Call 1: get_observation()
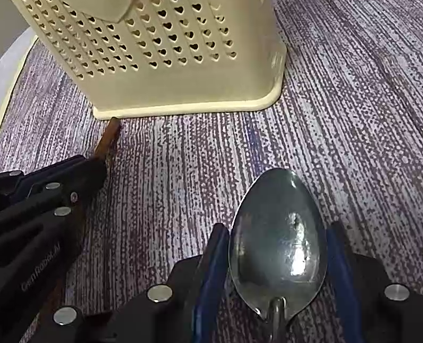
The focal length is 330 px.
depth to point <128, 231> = 16.1 centimeters
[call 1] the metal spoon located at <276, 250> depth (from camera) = 10.9 centimeters
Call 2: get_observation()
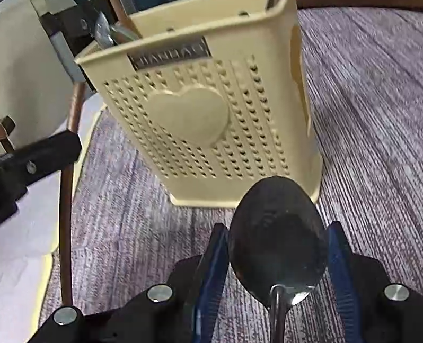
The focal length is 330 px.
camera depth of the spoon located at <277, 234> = 10.7 centimeters
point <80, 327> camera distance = 7.0 centimeters
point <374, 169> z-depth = 24.1 centimeters
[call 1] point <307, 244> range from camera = 10.7 centimeters
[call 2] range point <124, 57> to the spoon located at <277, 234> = 14.0 centimeters
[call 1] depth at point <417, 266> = 10.4 centimeters
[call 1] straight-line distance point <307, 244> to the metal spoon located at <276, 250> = 1.1 centimeters
